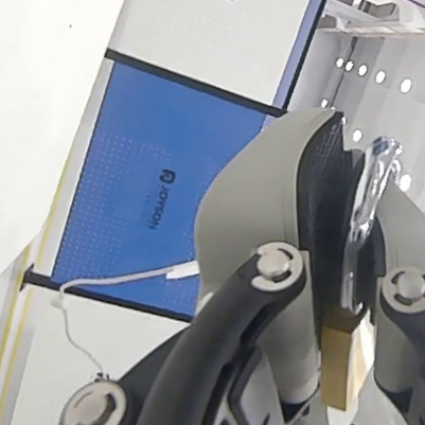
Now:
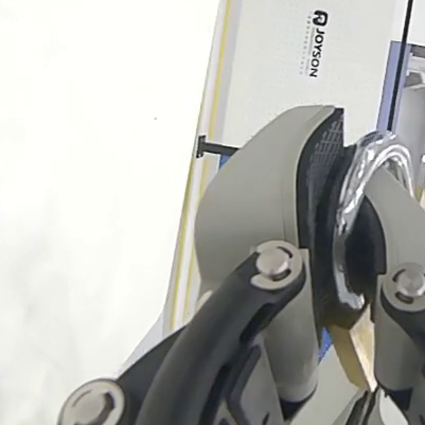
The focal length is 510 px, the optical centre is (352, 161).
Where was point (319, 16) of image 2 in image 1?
out of view
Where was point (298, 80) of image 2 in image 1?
out of view
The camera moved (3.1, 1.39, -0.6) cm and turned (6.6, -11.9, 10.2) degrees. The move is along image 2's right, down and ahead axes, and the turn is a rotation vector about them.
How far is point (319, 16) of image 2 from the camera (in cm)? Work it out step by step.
Match in image 1: out of view, so can't triangulate
Estimated depth ≈ 297.6 cm
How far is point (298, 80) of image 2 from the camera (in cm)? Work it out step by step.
Match in image 1: out of view, so can't triangulate
Estimated depth ≈ 304.5 cm
